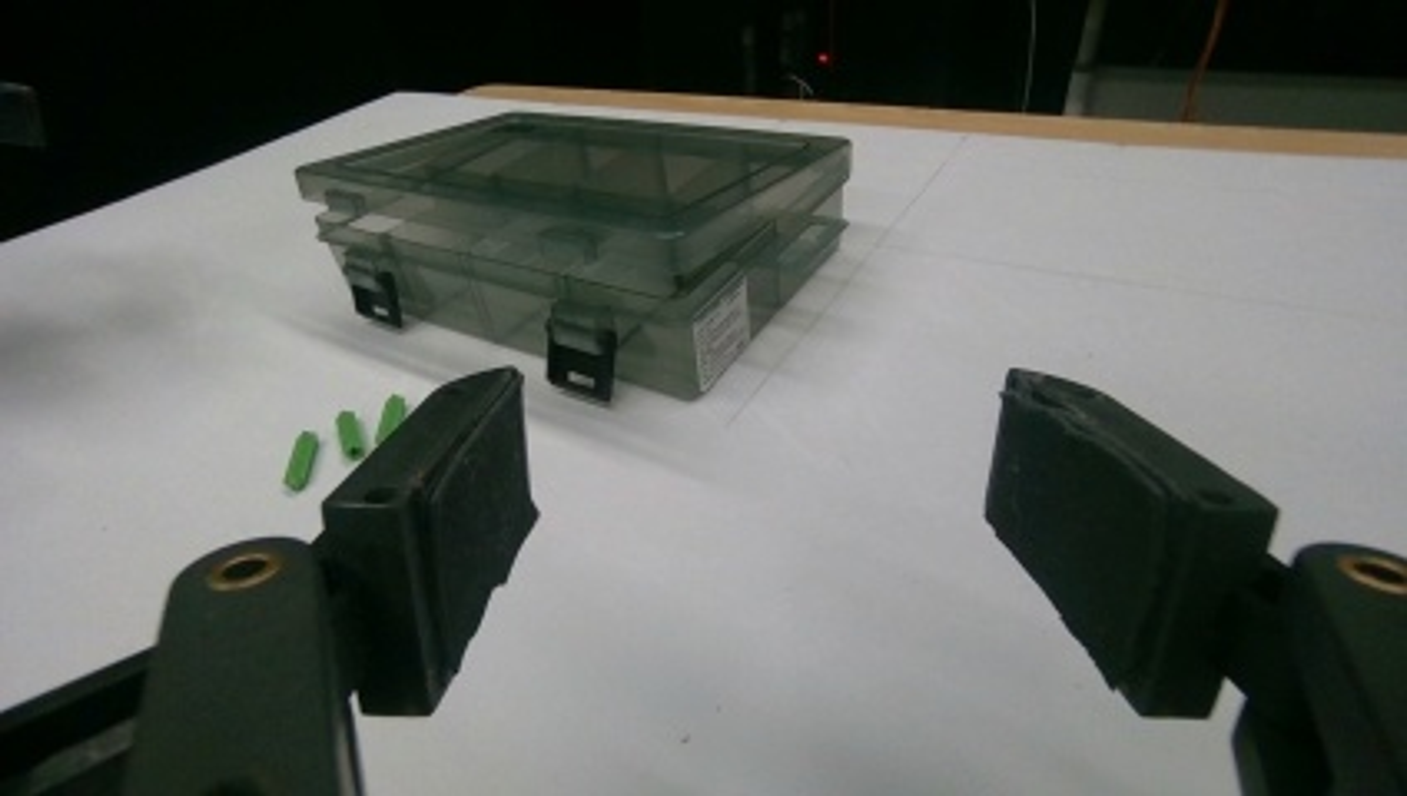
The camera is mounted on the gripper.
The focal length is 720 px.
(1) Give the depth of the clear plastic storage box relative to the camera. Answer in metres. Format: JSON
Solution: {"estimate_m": 0.216}
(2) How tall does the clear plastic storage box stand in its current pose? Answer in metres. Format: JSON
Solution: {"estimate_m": 0.064}
